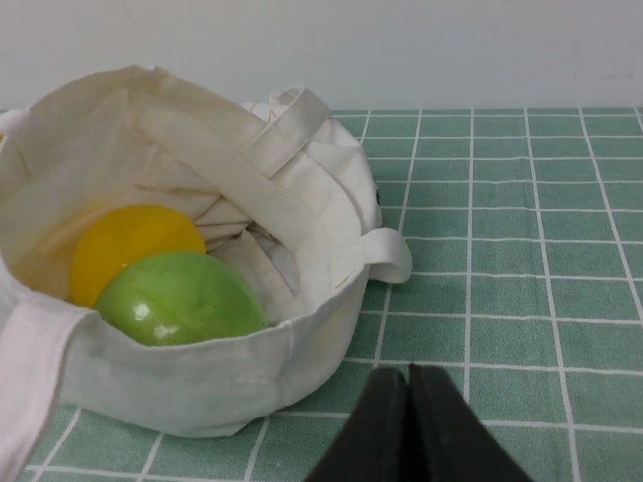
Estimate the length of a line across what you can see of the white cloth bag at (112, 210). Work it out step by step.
Physical size: about 17.8 cm
Opposite edges: (77, 79), (171, 432)
Apparent size = sqrt((171 - 77)^2 + (432 - 79)^2) = 365 px
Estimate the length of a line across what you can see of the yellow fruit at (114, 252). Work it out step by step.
Physical size: about 6.6 cm
Opposite edges: (69, 274), (187, 218)
Apparent size = sqrt((187 - 69)^2 + (274 - 218)^2) = 131 px
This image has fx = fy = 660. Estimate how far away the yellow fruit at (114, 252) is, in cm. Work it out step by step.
Depth = focal length * physical size / apparent size = 660 * 6.6 / 131 = 33.3 cm
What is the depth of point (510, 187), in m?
0.50
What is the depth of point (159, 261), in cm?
30.4
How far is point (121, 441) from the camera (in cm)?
31.5
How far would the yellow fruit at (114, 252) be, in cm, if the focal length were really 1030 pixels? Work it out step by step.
Depth = focal length * physical size / apparent size = 1030 * 6.6 / 131 = 51.9 cm
